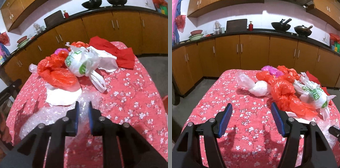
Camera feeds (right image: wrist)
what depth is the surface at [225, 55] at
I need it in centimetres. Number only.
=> 101.4
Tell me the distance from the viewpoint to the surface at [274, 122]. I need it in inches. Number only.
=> 7.1
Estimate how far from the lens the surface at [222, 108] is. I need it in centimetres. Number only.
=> 20.7
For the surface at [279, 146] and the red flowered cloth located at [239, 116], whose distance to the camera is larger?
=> red flowered cloth located at [239, 116]
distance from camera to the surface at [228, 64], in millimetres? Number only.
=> 1089
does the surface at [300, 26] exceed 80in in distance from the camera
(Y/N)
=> N.
